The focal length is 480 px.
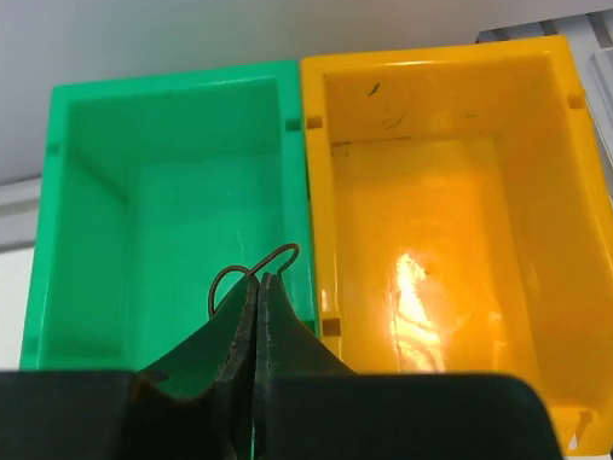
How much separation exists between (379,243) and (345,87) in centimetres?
8.5

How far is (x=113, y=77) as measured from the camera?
25.0 centimetres

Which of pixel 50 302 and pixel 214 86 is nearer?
pixel 50 302

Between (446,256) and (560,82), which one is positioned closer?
(560,82)

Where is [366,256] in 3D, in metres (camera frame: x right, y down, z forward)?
(0.032, 0.014, 0.262)

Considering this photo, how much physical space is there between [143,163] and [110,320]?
0.098 m

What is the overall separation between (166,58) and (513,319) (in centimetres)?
22.7

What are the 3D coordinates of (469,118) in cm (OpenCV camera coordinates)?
(8.7, -5.9, 25.9)

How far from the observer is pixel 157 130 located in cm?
25.7

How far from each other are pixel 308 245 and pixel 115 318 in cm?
12.5

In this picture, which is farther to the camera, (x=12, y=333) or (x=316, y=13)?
(x=12, y=333)

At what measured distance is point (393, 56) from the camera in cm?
21.8

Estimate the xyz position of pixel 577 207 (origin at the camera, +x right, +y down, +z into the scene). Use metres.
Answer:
(0.111, -0.009, 0.201)

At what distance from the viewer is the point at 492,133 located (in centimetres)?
27.7

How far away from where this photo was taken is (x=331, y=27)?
254 mm

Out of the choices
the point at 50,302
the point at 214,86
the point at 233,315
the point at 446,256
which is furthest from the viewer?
the point at 446,256

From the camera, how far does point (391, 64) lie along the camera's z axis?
217 mm

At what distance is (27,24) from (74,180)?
0.244 ft

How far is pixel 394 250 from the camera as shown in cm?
26.4

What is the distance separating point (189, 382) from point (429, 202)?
0.220 metres

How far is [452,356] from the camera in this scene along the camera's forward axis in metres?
0.247

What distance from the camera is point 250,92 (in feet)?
0.757

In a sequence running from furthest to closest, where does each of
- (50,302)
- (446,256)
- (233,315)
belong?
(446,256)
(50,302)
(233,315)
